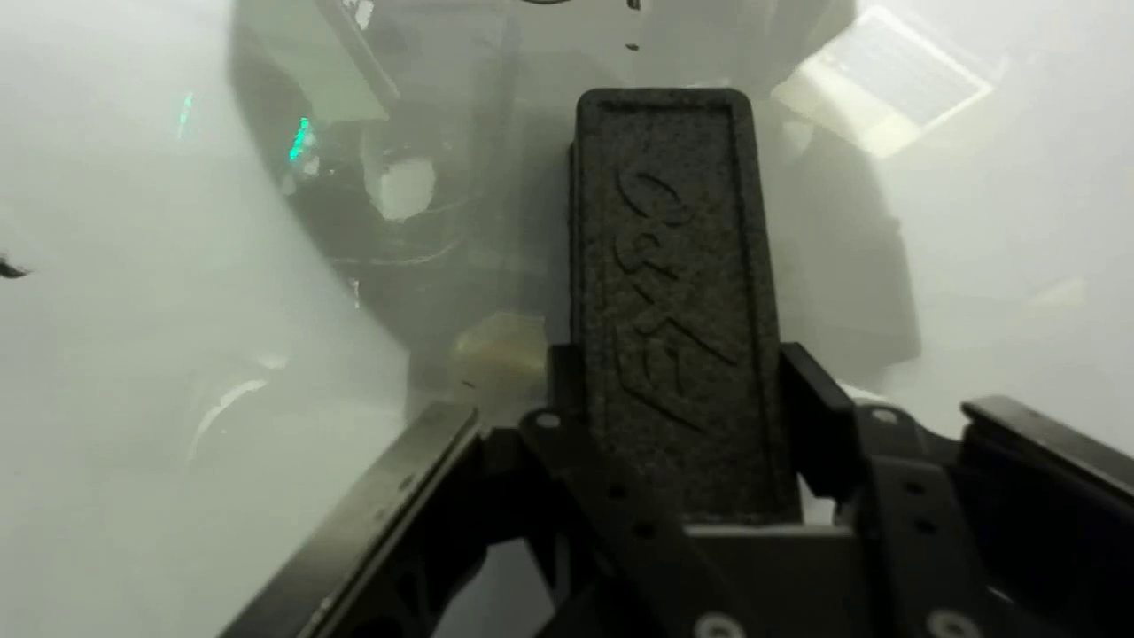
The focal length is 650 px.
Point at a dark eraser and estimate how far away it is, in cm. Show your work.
Pixel: (675, 333)
Endpoints: (571, 319), (773, 295)
Size in pixels = √((773 - 571)² + (319 - 295)²) = 203 px
Actual size ≈ 4.8 cm
Depth = focal length × actual size / size in pixels = 650 × 4.8 / 203 = 15.4 cm
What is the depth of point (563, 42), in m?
0.207
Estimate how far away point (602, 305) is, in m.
0.150
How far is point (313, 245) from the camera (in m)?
0.183
